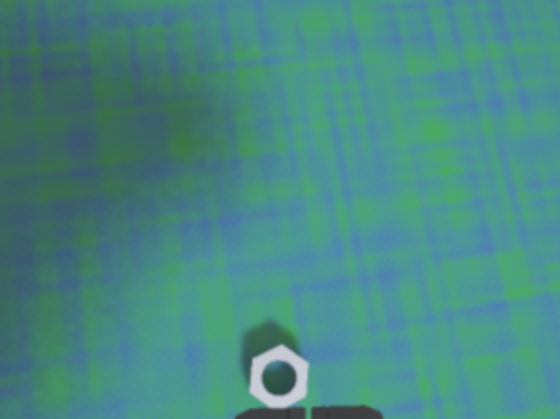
Measured from the camera, the point at [76, 293] is 16.9 centimetres away.
From the lens, the nut @ [297, 385] is about 16.1 centimetres away.
The camera's distance to the point at [232, 313] comes out to 17.1 centimetres.
The vector from the point at [232, 313] to the nut @ [297, 385] has a length of 2.4 centimetres.
